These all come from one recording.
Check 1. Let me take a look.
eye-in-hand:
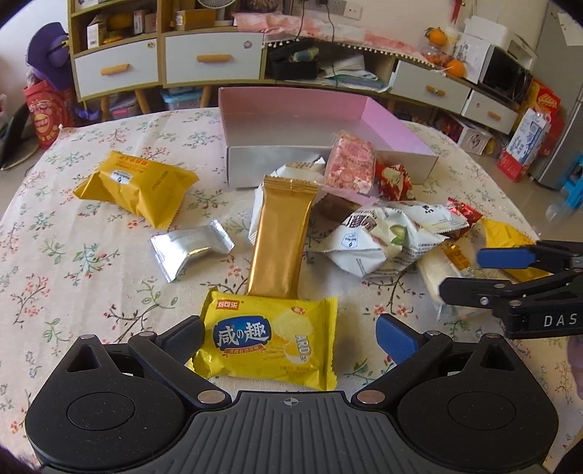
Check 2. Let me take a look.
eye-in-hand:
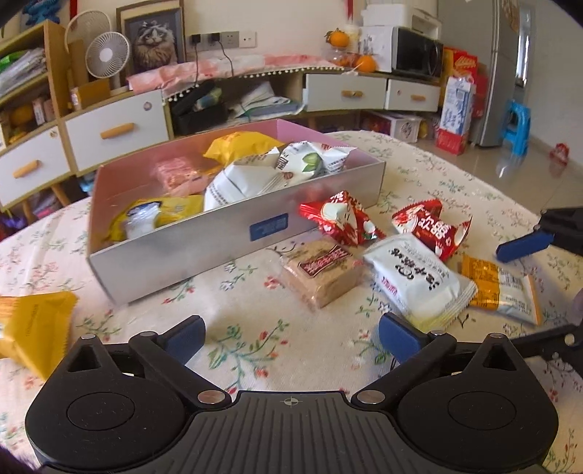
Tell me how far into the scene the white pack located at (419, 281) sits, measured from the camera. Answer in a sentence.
The depth of the white pack located at (419, 281) is 15.4 centimeters.

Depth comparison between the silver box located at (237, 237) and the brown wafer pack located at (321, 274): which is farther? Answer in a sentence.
Between the silver box located at (237, 237) and the brown wafer pack located at (321, 274), the more distant from the lens is the silver box.

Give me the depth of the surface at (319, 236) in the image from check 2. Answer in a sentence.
Seen from the camera, the surface at (319, 236) in the image from check 2 lies at a depth of 21.6 centimeters.

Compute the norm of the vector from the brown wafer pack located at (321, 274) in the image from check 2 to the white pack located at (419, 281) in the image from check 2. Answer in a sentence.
In the real scene, the brown wafer pack located at (321, 274) in the image from check 2 and the white pack located at (419, 281) in the image from check 2 are separated by 6.2 centimeters, point to point.

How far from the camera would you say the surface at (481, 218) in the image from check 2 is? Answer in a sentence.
The distance from the camera to the surface at (481, 218) in the image from check 2 comes out to 24.6 centimeters.

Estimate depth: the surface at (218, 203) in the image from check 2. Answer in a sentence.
The range from the camera to the surface at (218, 203) in the image from check 2 is 18.3 centimeters.

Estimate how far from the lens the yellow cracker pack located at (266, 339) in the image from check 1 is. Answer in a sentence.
The distance between the lens and the yellow cracker pack located at (266, 339) in the image from check 1 is 13.9 centimeters.

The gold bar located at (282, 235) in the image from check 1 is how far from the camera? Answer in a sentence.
Looking through the camera, the gold bar located at (282, 235) in the image from check 1 is about 18.9 centimeters away.

